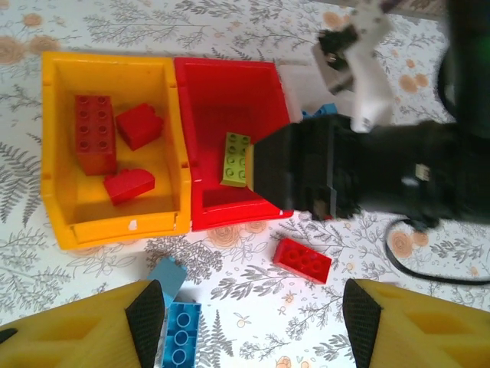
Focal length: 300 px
If the camera had to dodge the yellow-orange bin located at [109, 80], which way should it dodge, right or left?
1: left 2: right
2

If the gripper moved sideways into the blue brick located at [171, 275], which side of the gripper, left or right, would trail behind the contact, as the camera sees it?
1: left 2: right
2

